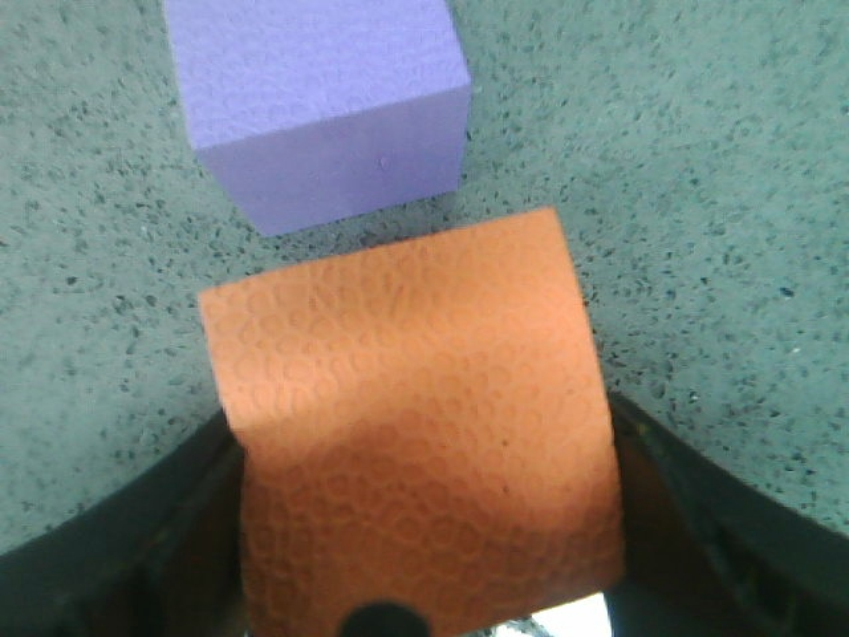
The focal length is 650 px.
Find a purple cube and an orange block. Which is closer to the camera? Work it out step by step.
Purple cube: pixel (325, 106), depth ≈ 13.5 cm
Orange block: pixel (411, 388), depth ≈ 9.7 cm
Comparison: 9.7 < 13.5
Answer: orange block
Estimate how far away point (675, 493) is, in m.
0.082
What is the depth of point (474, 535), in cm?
9.5
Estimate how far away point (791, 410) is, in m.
0.177
